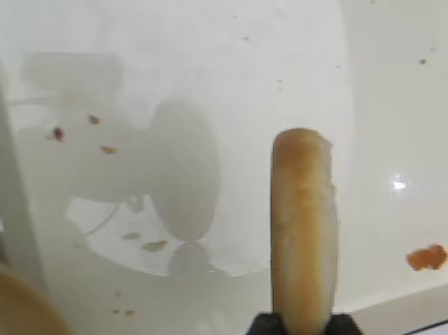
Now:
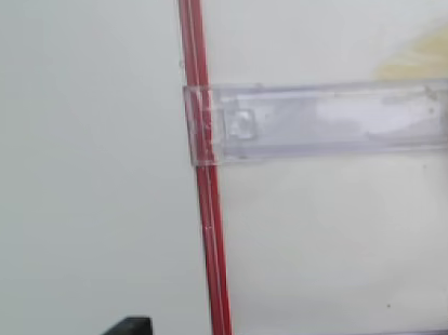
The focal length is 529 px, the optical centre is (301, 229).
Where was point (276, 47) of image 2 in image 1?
out of view
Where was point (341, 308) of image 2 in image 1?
out of view
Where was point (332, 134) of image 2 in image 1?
out of view
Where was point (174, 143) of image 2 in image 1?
out of view
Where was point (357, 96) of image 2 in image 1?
out of view
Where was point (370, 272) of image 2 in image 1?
out of view
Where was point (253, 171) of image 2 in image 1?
out of view
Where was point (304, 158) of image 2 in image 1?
out of view
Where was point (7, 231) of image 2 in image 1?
out of view
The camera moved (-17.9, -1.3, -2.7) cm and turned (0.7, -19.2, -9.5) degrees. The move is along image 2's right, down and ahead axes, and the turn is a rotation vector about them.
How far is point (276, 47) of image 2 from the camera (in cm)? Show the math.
Same point in image 1: out of view, so can't triangulate
Depth by eye: about 25.3 cm
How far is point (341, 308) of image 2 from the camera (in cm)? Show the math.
Same point in image 1: out of view, so can't triangulate
Depth by eye: about 29.2 cm
